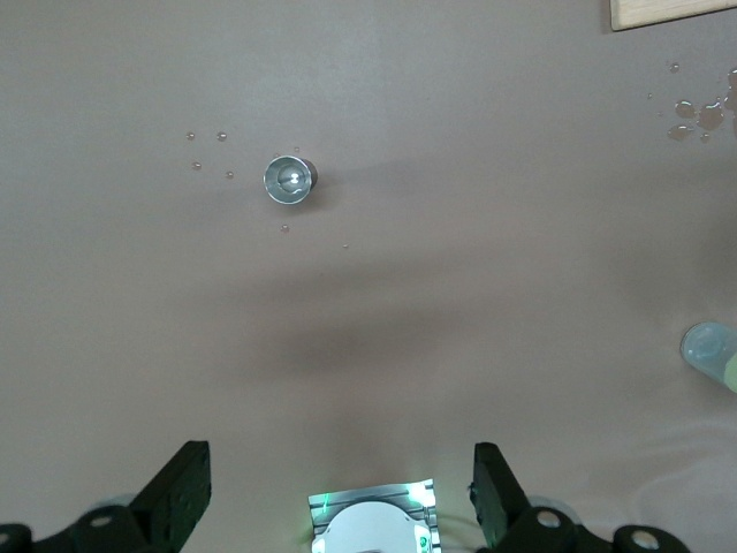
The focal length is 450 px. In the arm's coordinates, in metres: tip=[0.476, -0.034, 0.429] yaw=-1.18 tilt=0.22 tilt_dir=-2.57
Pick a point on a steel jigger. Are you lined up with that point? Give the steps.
Steel jigger: at (289, 180)
Where the gripper would land: (351, 230)
Error right in the picture ≈ -0.060 m
Error up in the picture ≈ 0.073 m
Picture right, in the arm's axes = (cos(yaw), sin(yaw)) = (cos(-1.18), sin(-1.18)) = (0.381, -0.925)
Picture up, in the arm's axes = (-sin(yaw), cos(yaw)) = (0.925, 0.381)
Move = error right · picture right + error up · picture up = -0.060 · (0.381, -0.925) + 0.073 · (0.925, 0.381) = (0.045, 0.083) m
Goal = tip + move = (0.476, -0.034) + (0.045, 0.083) = (0.521, 0.049) m
Length of the move = √(0.045² + 0.083²) = 0.094 m
Lined up (within 0.02 m)? 0.094 ≥ 0.02, so no
